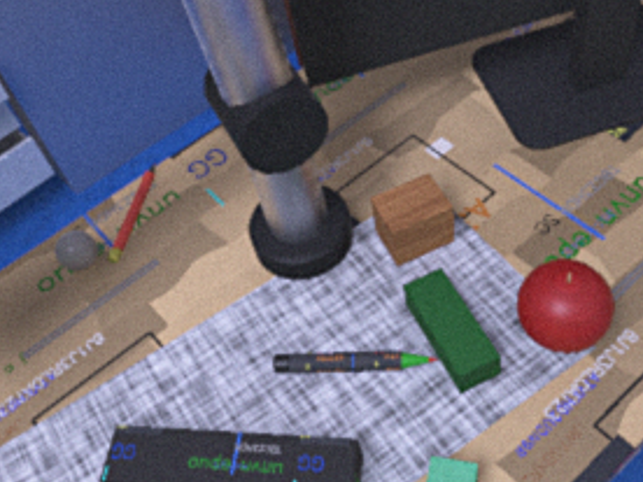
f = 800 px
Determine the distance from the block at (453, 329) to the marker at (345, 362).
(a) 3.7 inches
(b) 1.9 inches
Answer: (a)
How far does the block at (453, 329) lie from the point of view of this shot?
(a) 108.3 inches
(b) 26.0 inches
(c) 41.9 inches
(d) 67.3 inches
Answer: (b)
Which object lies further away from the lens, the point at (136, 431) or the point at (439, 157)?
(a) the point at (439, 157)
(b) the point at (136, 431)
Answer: (a)
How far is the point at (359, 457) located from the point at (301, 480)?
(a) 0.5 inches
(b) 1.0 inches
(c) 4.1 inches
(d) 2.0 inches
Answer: (d)
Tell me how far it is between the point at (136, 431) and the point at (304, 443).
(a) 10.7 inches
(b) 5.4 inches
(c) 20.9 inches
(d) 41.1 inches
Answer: (b)
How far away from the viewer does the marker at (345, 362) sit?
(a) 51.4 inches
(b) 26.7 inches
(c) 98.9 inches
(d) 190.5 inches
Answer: (b)
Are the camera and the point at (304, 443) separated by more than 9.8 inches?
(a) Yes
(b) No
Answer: (a)
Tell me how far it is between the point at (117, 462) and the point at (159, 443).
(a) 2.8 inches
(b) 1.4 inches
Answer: (b)
